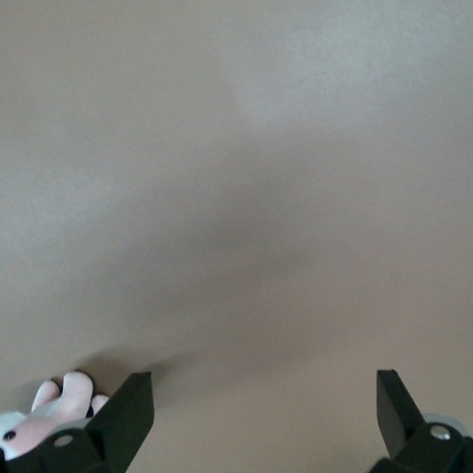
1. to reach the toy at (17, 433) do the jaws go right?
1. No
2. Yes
1. No
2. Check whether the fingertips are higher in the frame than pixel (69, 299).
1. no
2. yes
1. no
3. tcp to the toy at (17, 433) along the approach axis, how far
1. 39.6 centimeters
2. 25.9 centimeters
2. 25.9 centimeters
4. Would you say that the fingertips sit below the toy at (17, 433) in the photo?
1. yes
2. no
2. no
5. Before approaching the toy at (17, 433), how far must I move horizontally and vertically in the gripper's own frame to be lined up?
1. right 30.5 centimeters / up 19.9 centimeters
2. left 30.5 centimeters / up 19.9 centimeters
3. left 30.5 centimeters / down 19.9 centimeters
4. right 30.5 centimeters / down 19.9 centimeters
3. left 30.5 centimeters / down 19.9 centimeters
